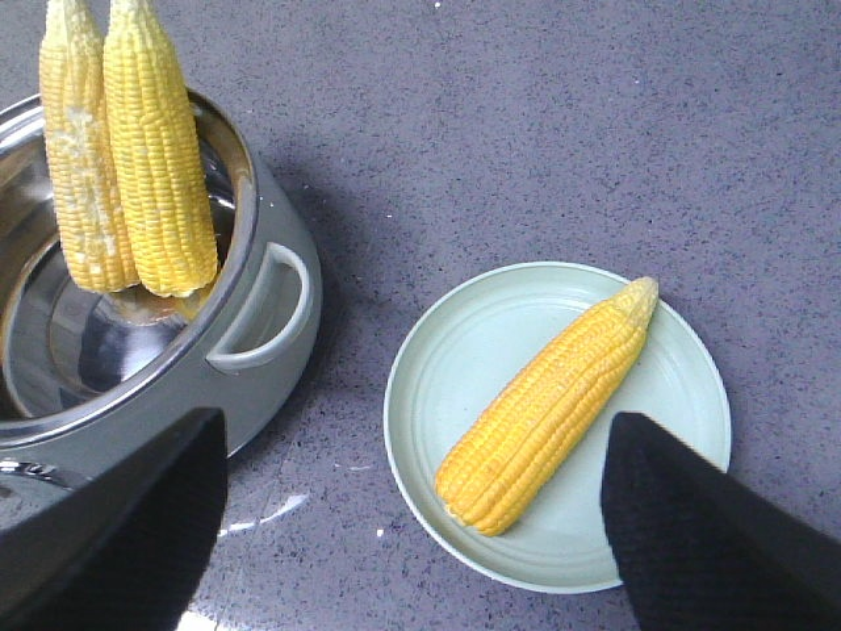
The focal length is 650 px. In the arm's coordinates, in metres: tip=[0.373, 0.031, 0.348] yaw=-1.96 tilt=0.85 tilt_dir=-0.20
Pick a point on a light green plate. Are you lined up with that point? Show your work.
Light green plate: pixel (480, 334)
Where the gripper would land if lowered straight down: (510, 566)
Offset right in the image ≈ -0.012 m
Offset up in the image ≈ 0.140 m
Image right, in the arm's axes = (cos(yaw), sin(yaw)) = (cos(-1.96), sin(-1.96)) = (-0.379, -0.925)
Image up, in the arm's axes = (-sin(yaw), cos(yaw)) = (0.925, -0.379)
Move = offset right × image right + offset up × image up = -0.012 × (-0.379, -0.925) + 0.140 × (0.925, -0.379) = (0.134, -0.042) m
Target = tip + move = (0.373, 0.031) + (0.134, -0.042) = (0.507, -0.011) m
Length of the move = √(0.134² + (-0.042)²) = 0.140 m
Lined up (within 0.02 m)? 0.140 ≥ 0.02, so no
